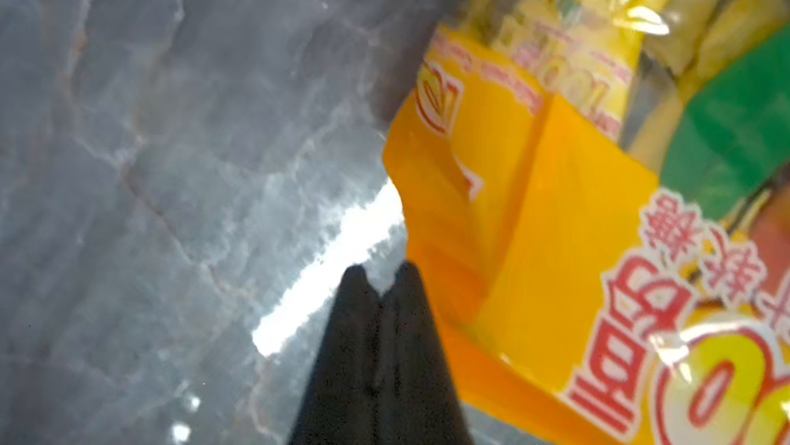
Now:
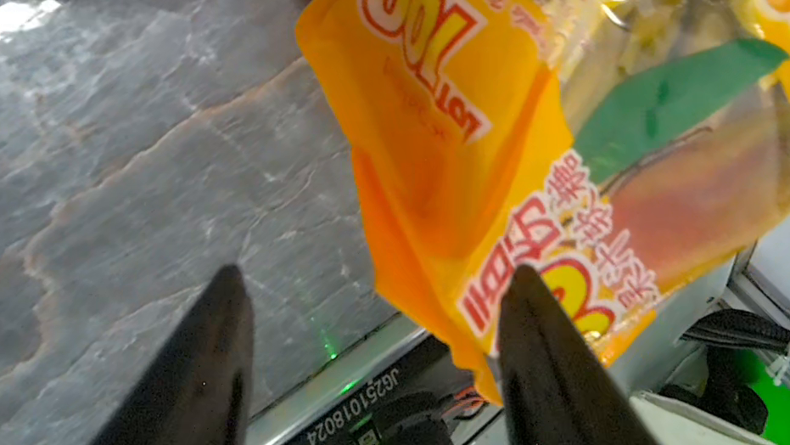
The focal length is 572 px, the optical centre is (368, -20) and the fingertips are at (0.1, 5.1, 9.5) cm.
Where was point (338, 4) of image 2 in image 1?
[412, 122]
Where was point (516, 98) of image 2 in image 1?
[510, 149]
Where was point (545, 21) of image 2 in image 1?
[513, 64]
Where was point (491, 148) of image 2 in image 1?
[490, 204]
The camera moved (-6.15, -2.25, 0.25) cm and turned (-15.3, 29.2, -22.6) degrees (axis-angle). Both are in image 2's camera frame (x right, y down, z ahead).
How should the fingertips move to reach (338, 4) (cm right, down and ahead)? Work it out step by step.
Match in image 1: (412, 122)
Lens distortion: small
With the camera's turn undone = (412, 122) rotated by (15.3, -29.2, 22.6) degrees = (79, -81)
Shift in x = 79 − 338 = -259 px
Pixels from centre = 79 − 368 = -289 px
Depth = (focal length × move right − pixels from centre × move ahead) / shift = (572 × (-6.15) − (-289) × 0.25) / (-259) = (-3517.8 − (-72.25)) / (-259) = -3445.55 / (-259) = 13.3 cm
Right of the camera = (x − centre x) × depth / focal length = (338 − 368) × 13.3 / 572 = -0.7 cm
Down from the camera = (y − centre y) × depth / focal length = (4 − (-20)) × 13.3 / 572 = 0.6 cm
From the fingertips = (right, down, depth) − fingertips = (-0.7, 0.6, 13.3) − (0.1, 5.1, 9.5) = (-0.8, -4.5, 3.8) cm
Between the fingers? no
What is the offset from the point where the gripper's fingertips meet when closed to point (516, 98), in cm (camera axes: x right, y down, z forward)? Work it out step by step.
Match in image 1: (510, 149)
Lens distortion: small
With the camera's turn undone = (510, 149) rotated by (15.3, -29.2, 22.6) degrees = (173, -23)
Shift in x = 173 − 516 = -343 px
Pixels from centre = 173 − 368 = -195 px
Depth = (focal length × move right − pixels from centre × move ahead) / shift = (572 × (-6.15) − (-195) × 0.25) / (-343) = (-3517.8 − (-48.75)) / (-343) = -3469.05 / (-343) = 10.1 cm
Right of the camera ≈ 2.6 cm
Down from the camera ≈ 1.9 cm
From the fingertips = (right, down, depth) − fingertips = (2.6, 1.9, 10.1) − (0.1, 5.1, 9.5) = (2.5, -3.2, 0.6) cm
Between the fingers? no
